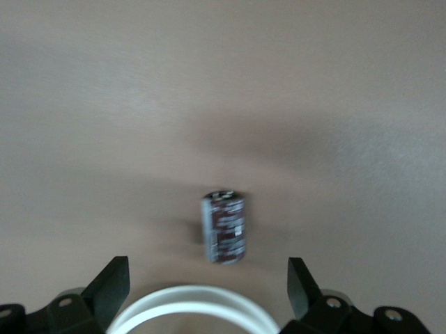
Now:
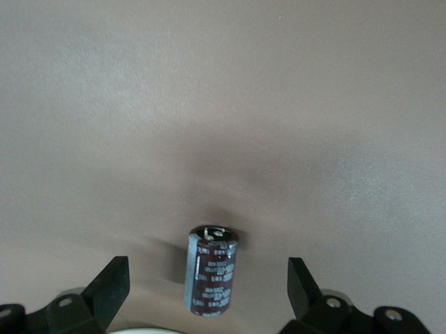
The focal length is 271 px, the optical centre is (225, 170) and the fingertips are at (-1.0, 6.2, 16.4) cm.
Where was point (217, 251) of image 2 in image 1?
[227, 208]
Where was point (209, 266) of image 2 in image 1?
[221, 221]
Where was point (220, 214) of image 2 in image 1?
[227, 181]
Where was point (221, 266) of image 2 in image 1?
[231, 220]
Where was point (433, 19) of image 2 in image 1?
out of view
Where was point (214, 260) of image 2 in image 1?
[224, 216]
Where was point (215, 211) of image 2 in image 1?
[222, 180]
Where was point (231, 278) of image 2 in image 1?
[243, 229]
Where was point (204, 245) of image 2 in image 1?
[214, 204]
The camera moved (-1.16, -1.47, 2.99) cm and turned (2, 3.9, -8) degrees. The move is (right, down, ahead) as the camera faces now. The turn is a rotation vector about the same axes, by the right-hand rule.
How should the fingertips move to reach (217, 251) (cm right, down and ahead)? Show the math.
Match in image 1: (227, 208)
Lens distortion: small
With the camera's turn undone = (227, 208) rotated by (-2, -3.9, 8) degrees = (203, 216)
Disparity in y = 216 − 251 = -35 px
Pixels from centre = 216 − 170 = 46 px
Depth = (focal length × move down − pixels from centre × move ahead) ÷ disparity = (271 × (-1.47) − 46 × 2.99) ÷ (-35) = (-398.37 − 137.54) ÷ (-35) = -535.91 ÷ (-35) = 15.3 cm
Right of the camera = (x − centre x) × depth ÷ focal length = (217 − 225) × 15.3 ÷ 271 = -0.5 cm
Down from the camera = (y − centre y) × depth ÷ focal length = (251 − 170) × 15.3 ÷ 271 = 4.6 cm
Offset = (right, down, depth) − fingertips = (-0.5, 4.6, 15.3) − (-1.0, 6.2, 16.4) = (0.5, -1.6, -1.1) cm
Would closing now pinch that exact spot? maybe
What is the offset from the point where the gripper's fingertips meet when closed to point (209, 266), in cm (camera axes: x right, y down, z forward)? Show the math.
Match in image 1: (221, 221)
Lens distortion: small
With the camera's turn undone = (221, 221) rotated by (-2, -3.9, 8) degrees = (195, 229)
Disparity in y = 229 − 266 = -37 px
Pixels from centre = 229 − 170 = 59 px
Depth = (focal length × move down − pixels from centre × move ahead) ÷ disparity = (271 × (-1.47) − 59 × 2.99) ÷ (-37) = (-398.37 − 176.41) ÷ (-37) = -574.78 ÷ (-37) = 15.5 cm
Right of the camera = (x − centre x) × depth ÷ focal length = (209 − 225) × 15.5 ÷ 271 = -0.9 cm
Down from the camera = (y − centre y) × depth ÷ focal length = (266 − 170) × 15.5 ÷ 271 = 5.5 cm
Offset = (right, down, depth) − fingertips = (-0.9, 5.5, 15.5) − (-1.0, 6.2, 16.4) = (0.1, -0.7, -0.9) cm
Would closing now pinch that exact spot? yes
